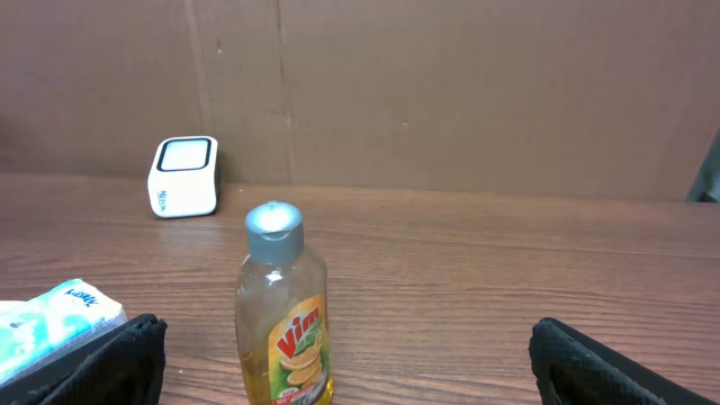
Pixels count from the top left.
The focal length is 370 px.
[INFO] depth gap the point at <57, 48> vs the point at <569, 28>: 9.9cm
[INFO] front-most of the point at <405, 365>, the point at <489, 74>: The point at <405, 365>
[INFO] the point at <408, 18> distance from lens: 51.3cm
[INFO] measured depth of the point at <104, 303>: 21.3cm
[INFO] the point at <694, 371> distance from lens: 29.8cm
